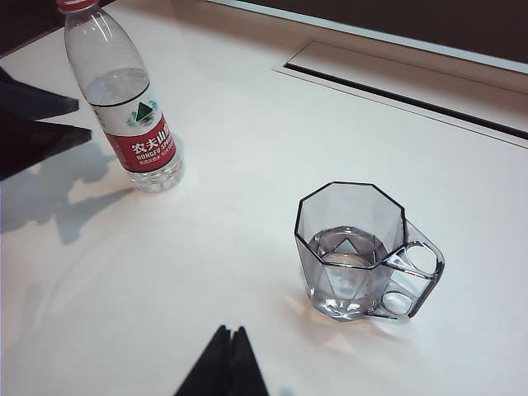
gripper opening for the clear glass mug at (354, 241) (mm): 96
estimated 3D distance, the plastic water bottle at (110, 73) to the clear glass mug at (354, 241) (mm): 264
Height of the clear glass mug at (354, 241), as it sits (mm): 100
